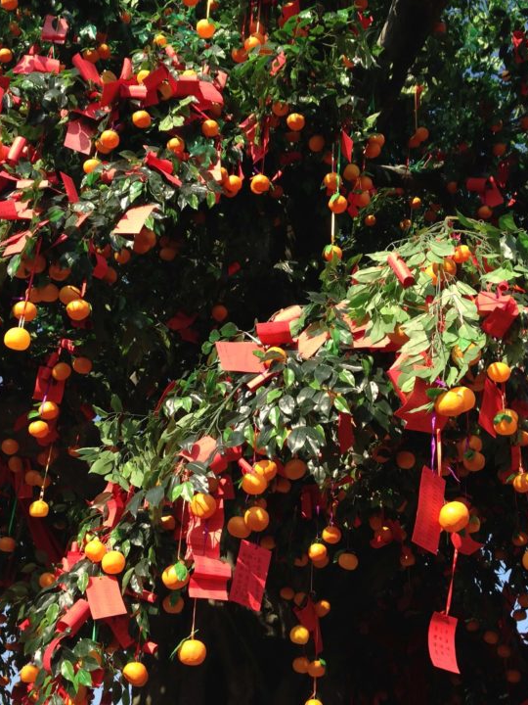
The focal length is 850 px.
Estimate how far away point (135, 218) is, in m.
2.998
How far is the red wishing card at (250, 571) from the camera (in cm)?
277.1
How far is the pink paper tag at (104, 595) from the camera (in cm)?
276.8
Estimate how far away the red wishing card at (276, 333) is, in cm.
287.5
